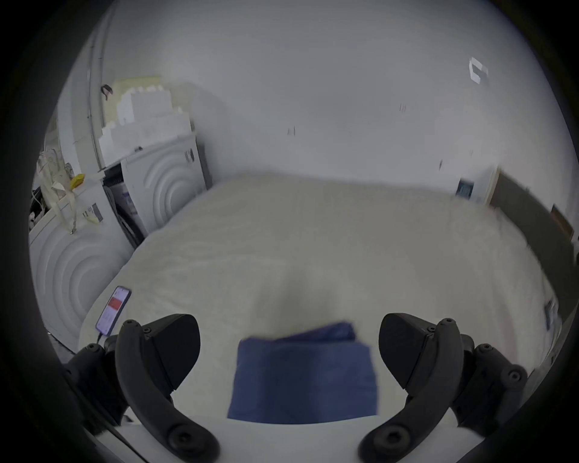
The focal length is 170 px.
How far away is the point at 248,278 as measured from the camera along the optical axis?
40.6 centimetres

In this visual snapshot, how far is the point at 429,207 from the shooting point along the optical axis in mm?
671

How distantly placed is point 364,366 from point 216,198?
83.9 centimetres

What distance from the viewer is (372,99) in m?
0.68

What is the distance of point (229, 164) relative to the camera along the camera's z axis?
1.09 m

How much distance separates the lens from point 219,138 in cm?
98.6

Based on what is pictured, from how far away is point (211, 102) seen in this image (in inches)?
32.64

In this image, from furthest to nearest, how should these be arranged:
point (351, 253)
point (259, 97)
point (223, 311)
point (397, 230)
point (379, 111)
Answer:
point (259, 97), point (379, 111), point (397, 230), point (351, 253), point (223, 311)

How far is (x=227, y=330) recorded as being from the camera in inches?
11.79

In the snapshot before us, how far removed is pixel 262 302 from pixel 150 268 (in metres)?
0.38

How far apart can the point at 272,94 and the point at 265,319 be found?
3.498 feet

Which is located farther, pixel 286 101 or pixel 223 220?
pixel 286 101

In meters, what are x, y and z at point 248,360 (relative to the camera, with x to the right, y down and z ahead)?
(-0.071, 0.221, 0.236)

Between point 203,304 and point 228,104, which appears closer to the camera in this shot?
point 203,304

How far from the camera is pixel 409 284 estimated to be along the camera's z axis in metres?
0.36

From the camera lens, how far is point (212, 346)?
0.27 m

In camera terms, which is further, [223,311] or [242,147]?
[242,147]

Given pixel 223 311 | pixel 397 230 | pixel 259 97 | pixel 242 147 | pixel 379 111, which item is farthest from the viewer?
pixel 242 147

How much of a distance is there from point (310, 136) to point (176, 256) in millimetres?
903

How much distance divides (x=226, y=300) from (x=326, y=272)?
249mm

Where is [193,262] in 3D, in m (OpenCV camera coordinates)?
(-0.282, 0.088, 0.443)

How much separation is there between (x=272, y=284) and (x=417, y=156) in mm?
1092

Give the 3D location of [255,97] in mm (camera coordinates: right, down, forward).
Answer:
(-205, -791, 792)
